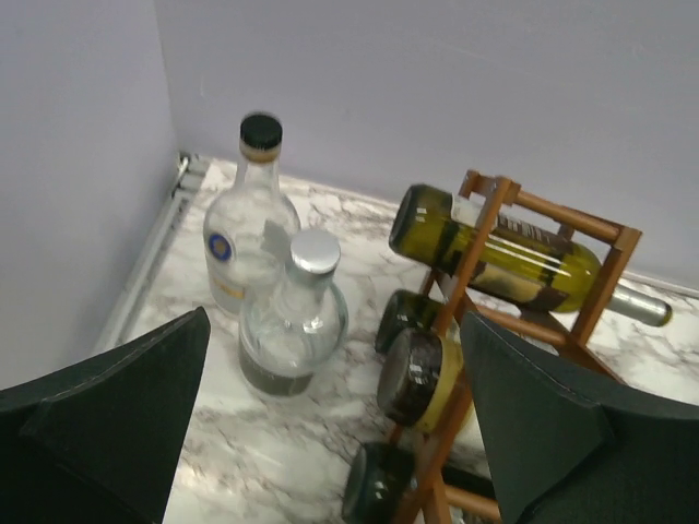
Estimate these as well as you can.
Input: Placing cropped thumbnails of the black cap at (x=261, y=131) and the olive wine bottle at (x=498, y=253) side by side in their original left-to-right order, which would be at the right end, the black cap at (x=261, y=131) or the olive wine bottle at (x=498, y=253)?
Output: the olive wine bottle
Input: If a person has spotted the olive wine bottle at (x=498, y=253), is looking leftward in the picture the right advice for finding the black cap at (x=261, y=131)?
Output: yes
